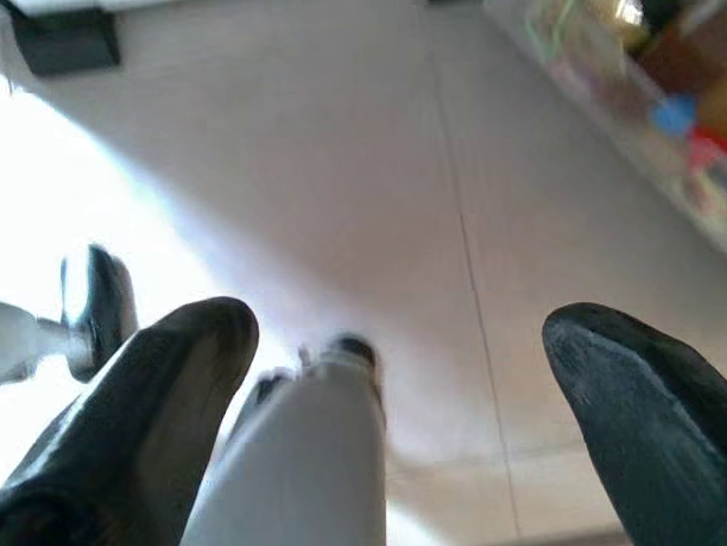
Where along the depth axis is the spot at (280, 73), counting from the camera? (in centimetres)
Its depth is about 63.1 cm.
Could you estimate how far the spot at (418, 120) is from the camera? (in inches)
Close to 25.0 in.
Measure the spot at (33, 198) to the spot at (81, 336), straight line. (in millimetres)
That's roughly 207 mm.
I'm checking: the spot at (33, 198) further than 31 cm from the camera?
Yes.
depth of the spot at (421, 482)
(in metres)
The spot at (421, 482) sits about 0.623 m away.
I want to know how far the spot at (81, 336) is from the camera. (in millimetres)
Depth: 581 mm.
